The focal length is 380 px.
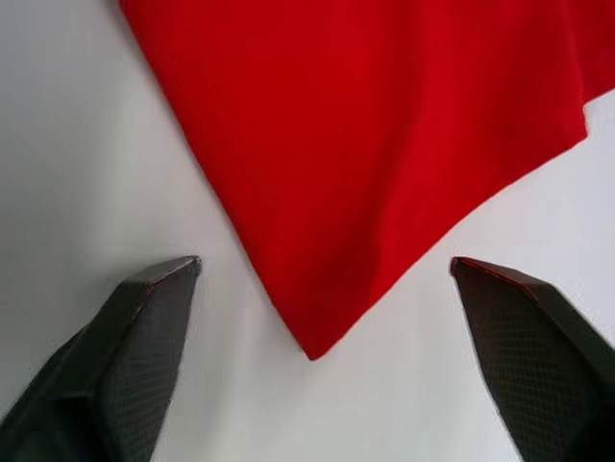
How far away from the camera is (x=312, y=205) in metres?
0.111

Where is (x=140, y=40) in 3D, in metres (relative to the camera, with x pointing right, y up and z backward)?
(-0.039, 0.044, -0.088)

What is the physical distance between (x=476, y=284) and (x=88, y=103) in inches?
3.99

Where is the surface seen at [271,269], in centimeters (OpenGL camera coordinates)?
(-1.0, -1.2, -10.9)

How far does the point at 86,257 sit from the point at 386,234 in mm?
83

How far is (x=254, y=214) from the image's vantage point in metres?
0.106

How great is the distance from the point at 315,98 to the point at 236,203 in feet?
0.125

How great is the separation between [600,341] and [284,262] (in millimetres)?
74

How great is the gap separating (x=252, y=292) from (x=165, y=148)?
0.148ft

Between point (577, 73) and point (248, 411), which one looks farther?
point (577, 73)

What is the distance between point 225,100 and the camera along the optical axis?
99 mm

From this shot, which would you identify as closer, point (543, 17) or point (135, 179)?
point (135, 179)

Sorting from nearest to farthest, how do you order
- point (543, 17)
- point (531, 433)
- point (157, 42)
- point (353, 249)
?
point (531, 433) < point (157, 42) < point (353, 249) < point (543, 17)

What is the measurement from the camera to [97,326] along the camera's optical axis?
6.4cm

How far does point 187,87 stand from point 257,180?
0.030 meters

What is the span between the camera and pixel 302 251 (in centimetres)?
11.1

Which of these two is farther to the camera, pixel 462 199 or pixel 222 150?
pixel 462 199

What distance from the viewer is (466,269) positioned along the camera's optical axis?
0.312 ft

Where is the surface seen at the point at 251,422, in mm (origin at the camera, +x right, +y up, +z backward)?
(-16, -57, -109)

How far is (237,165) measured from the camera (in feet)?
0.337

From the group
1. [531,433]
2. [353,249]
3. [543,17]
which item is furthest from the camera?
[543,17]

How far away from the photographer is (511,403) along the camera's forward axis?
0.075m

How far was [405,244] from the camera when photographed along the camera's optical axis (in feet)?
0.407
